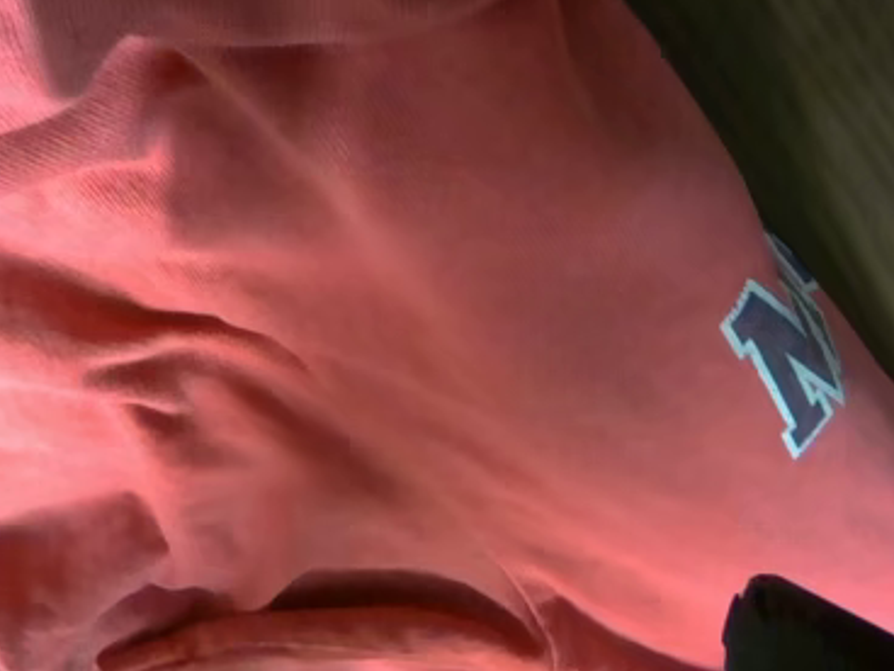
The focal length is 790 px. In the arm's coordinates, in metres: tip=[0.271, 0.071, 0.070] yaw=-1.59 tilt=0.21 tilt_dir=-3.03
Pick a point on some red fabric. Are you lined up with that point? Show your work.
Red fabric: at (185, 336)
Where the gripper would land: (342, 314)
Offset right in the picture: about -0.029 m
Offset up in the picture: about -0.007 m
Picture right, in the arm's axes = (cos(yaw), sin(yaw)) = (cos(-1.59), sin(-1.59)) = (-0.019, -1.000)
Picture up, in the arm's axes = (-sin(yaw), cos(yaw)) = (1.000, -0.019)
Move = offset right * picture right + offset up * picture up = -0.029 * (-0.019, -1.000) + (-0.007) * (1.000, -0.019) = (-0.006, 0.029) m
Target = tip + move = (0.271, 0.071) + (-0.006, 0.029) = (0.265, 0.100) m
Length of the move = sqrt((-0.006)^2 + 0.029^2) = 0.030 m
Lined up (within 0.02 m)? 0.030 >= 0.02, so no
